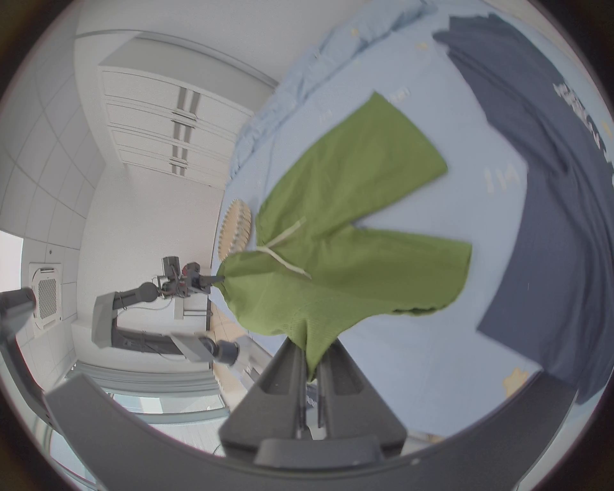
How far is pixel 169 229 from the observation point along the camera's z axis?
2.34m

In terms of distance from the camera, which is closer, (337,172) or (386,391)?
(386,391)

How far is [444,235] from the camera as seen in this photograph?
17.2 cm

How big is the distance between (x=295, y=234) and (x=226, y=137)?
5.351ft

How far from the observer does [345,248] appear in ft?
0.88

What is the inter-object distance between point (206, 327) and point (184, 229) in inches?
84.89

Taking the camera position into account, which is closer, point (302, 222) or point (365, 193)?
point (365, 193)

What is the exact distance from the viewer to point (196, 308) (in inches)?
114.44

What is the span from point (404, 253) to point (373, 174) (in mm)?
138

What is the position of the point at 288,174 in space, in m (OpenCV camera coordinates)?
(-0.052, -0.214, 0.467)

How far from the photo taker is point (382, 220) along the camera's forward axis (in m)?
0.24

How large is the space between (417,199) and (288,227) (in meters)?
0.29

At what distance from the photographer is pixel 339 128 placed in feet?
1.14

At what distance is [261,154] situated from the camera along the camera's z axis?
758 millimetres

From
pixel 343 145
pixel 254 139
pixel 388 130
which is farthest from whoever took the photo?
pixel 254 139

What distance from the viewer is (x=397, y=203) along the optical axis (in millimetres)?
228

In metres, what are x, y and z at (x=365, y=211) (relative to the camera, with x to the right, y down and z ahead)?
(0.097, -0.057, 0.259)

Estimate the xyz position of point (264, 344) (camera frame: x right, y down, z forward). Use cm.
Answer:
(-12.5, 29.6, 45.2)

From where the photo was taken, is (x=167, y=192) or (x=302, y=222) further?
(x=167, y=192)

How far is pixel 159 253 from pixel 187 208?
3.155 ft

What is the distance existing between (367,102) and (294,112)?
1.308 ft

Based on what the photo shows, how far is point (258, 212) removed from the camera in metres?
0.58

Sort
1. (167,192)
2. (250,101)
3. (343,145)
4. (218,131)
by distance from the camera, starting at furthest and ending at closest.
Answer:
1. (167,192)
2. (218,131)
3. (250,101)
4. (343,145)
